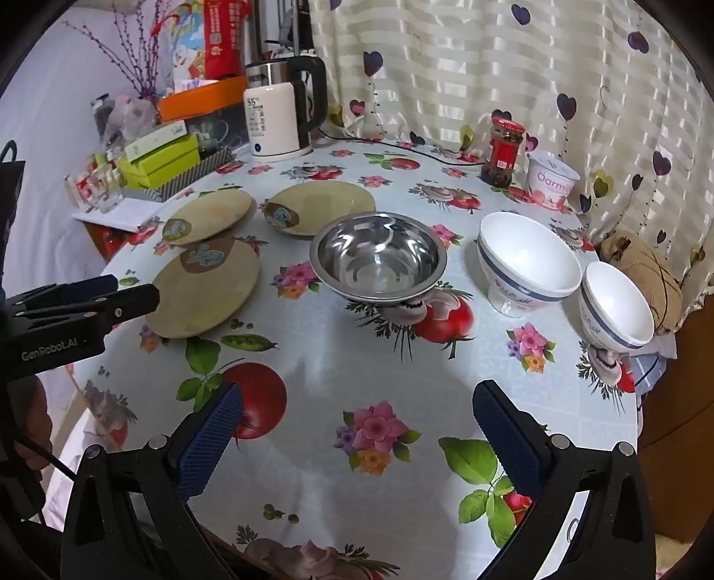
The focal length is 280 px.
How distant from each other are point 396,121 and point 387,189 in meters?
0.288

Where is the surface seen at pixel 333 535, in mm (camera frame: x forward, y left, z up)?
(133, 15, -153)

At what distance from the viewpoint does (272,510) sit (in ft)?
0.467

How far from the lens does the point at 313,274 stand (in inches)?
11.28

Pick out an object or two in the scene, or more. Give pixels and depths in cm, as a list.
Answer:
- red-lidded jar (502, 153): 39.6 cm
- yoghurt tub (551, 181): 37.1 cm
- steel bowl (379, 256): 30.1 cm

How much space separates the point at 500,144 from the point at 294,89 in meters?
0.419

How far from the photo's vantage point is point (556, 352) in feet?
0.714

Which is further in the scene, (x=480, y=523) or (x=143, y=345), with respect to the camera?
(x=143, y=345)

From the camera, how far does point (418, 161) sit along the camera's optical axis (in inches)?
20.15

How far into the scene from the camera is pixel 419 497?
150 mm

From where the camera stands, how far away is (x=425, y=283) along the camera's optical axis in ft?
0.735

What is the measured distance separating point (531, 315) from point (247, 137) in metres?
0.813

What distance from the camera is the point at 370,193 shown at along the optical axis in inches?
14.43

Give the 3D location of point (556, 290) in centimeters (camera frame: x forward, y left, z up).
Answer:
(17.5, -15.8, 1.0)

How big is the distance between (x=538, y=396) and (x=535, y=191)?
41.2 cm

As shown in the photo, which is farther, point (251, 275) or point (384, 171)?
point (384, 171)

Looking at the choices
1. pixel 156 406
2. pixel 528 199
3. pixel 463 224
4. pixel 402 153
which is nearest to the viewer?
pixel 156 406

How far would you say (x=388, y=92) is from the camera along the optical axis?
18.72 inches
